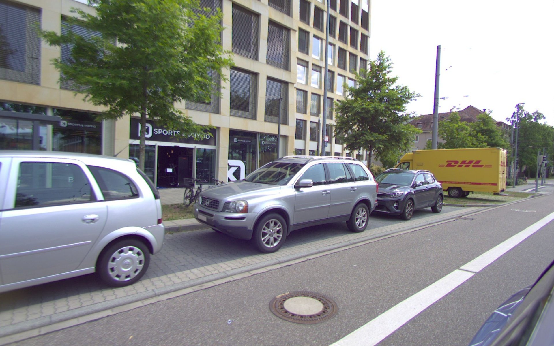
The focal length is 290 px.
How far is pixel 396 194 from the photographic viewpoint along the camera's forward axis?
8733 mm

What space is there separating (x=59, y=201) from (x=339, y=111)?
593 inches

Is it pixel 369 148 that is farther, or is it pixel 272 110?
pixel 272 110

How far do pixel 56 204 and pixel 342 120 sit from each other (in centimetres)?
1581

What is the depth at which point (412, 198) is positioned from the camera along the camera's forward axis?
8969 millimetres

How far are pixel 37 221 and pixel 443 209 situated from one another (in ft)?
40.2

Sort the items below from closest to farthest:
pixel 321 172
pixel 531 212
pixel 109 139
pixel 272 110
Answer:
1. pixel 321 172
2. pixel 531 212
3. pixel 109 139
4. pixel 272 110

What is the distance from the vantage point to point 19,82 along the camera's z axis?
11385mm

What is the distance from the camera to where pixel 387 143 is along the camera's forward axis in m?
14.7

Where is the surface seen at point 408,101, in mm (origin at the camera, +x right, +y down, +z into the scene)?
(7184, -3472, 15228)

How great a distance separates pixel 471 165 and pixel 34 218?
18836 millimetres

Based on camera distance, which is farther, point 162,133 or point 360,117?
point 360,117

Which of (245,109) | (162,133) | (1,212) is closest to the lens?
(1,212)

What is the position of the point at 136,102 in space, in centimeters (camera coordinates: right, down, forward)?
(-369, -174, 773)

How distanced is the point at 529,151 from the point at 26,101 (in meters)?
81.7

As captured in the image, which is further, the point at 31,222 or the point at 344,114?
the point at 344,114

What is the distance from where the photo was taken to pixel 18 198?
10.1 feet

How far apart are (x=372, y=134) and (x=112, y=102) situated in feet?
38.2

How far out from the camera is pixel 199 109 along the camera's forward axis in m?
16.4

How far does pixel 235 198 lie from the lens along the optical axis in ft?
16.4

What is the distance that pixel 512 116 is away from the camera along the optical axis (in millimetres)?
63802

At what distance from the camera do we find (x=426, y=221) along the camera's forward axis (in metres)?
8.69

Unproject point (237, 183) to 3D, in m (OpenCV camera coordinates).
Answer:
(-0.74, 0.27, 5.89)
